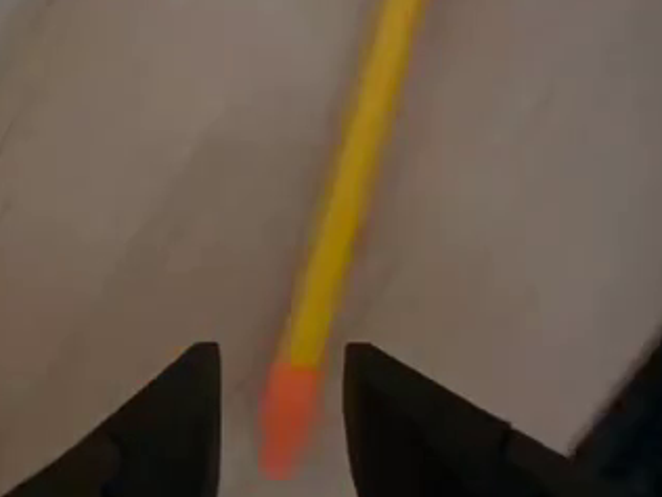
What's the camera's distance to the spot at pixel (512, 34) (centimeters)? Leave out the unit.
15.0
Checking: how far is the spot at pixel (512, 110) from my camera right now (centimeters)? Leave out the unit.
15.3
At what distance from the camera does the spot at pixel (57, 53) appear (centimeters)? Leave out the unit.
13.4
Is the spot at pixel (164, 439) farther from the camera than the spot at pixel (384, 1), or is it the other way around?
spot at pixel (384, 1)
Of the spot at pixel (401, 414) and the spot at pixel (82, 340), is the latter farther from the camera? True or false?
true
